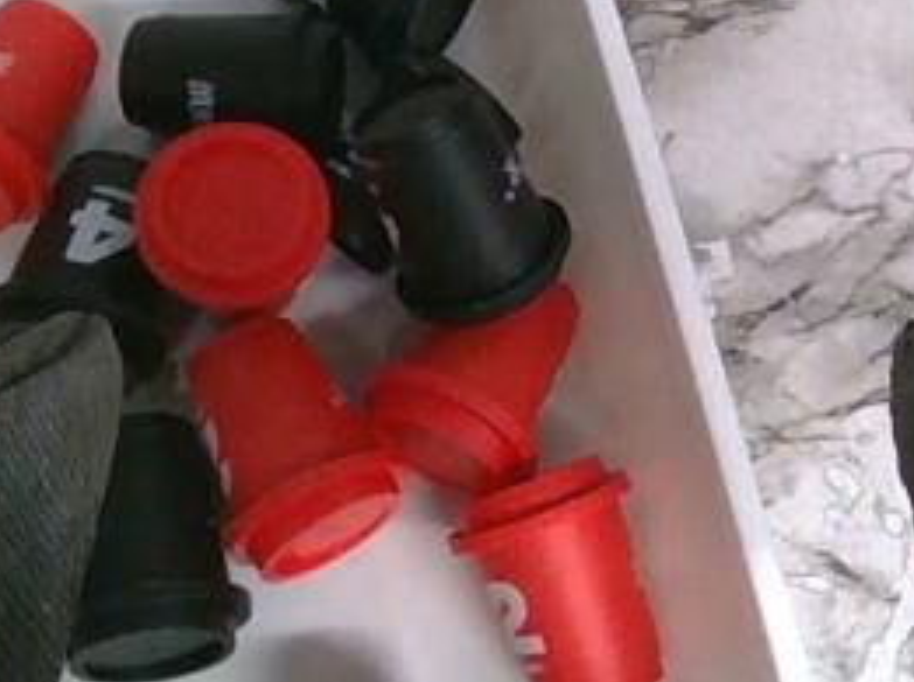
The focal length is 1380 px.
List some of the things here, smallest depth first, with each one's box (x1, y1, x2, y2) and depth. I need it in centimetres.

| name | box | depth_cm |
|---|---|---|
| red plastic cup | [189, 318, 403, 581] | 24.4 |
| red plastic cup | [368, 280, 581, 493] | 25.3 |
| red plastic cup | [137, 122, 333, 315] | 25.4 |
| black plastic cup | [354, 80, 571, 325] | 25.5 |
| black plastic cup | [119, 14, 347, 154] | 28.1 |

